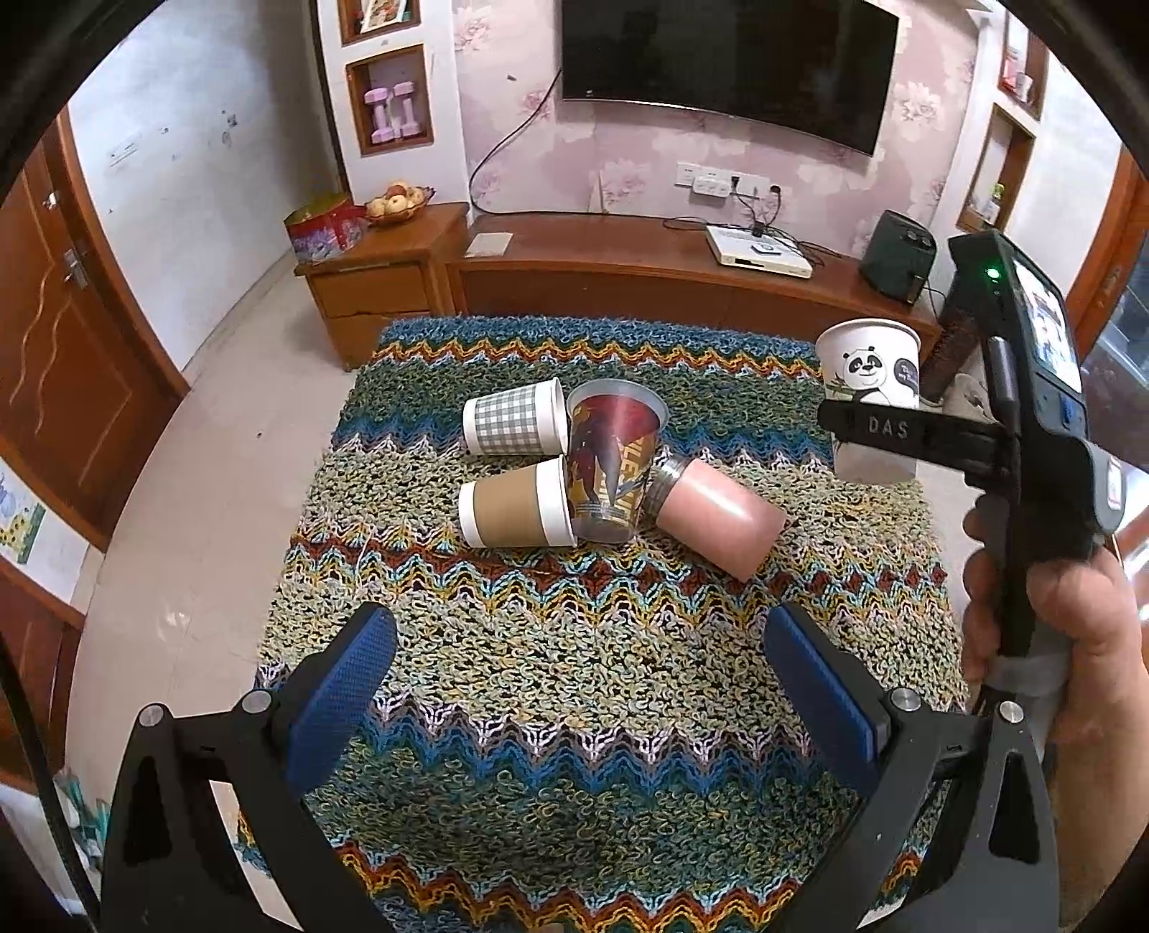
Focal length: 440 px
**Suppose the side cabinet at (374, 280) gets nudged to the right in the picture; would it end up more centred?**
Yes

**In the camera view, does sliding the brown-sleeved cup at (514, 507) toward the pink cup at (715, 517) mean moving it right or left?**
Right

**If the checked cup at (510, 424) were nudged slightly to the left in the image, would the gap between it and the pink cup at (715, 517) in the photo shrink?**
No

